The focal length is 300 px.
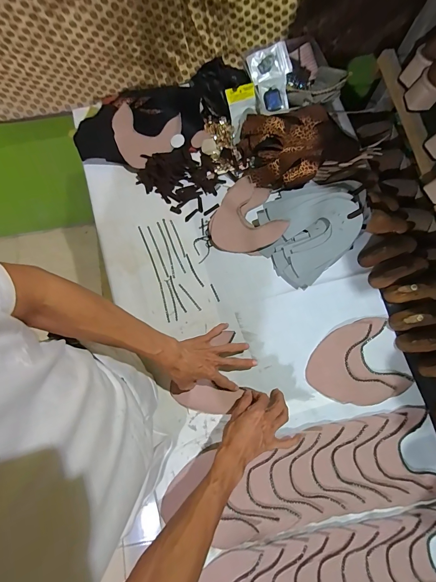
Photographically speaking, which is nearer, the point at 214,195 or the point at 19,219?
the point at 214,195

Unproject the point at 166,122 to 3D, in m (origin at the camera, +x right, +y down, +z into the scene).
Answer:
(-0.129, -0.425, 0.746)

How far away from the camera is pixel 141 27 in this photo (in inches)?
28.50

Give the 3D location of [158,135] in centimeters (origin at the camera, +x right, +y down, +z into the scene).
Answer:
(-14.8, -38.6, 73.5)

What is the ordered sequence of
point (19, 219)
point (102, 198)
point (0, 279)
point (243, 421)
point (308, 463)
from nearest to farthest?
1. point (0, 279)
2. point (243, 421)
3. point (308, 463)
4. point (102, 198)
5. point (19, 219)

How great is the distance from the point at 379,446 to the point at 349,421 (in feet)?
0.233

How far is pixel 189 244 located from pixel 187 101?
375 mm

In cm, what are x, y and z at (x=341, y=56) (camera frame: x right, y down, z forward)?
(37.8, -71.6, 90.4)

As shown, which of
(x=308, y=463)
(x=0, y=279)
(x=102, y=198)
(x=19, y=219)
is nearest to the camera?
(x=0, y=279)

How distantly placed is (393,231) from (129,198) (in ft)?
2.060

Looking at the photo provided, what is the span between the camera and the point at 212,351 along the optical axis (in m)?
0.577

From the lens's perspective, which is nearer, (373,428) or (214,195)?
(373,428)

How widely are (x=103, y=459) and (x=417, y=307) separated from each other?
2.133 feet

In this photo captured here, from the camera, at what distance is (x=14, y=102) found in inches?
33.32

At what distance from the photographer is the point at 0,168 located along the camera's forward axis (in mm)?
1120

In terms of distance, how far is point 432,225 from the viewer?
771mm

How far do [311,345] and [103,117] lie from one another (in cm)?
74.1

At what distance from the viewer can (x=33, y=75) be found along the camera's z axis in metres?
0.793

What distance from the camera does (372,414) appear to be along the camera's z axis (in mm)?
607

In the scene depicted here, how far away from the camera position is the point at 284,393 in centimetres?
62.4

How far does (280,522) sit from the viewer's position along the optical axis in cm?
56.4

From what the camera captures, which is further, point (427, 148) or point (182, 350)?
point (427, 148)

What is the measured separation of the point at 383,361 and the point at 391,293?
0.148 metres
